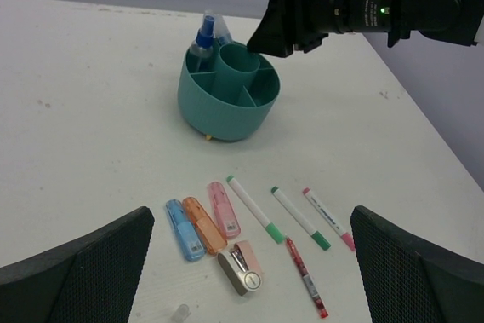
[request] If the red pen at pixel (299, 263) tows the blue pen at pixel (191, 246) behind it, which way is the pair heading in the image, right or left?
1) left 2) right
[reply] 2) right
[request] Which side of the blue pen at pixel (191, 246) is the red pen at pixel (299, 263) on, left or right?
1) right 2) left
[reply] 1) right
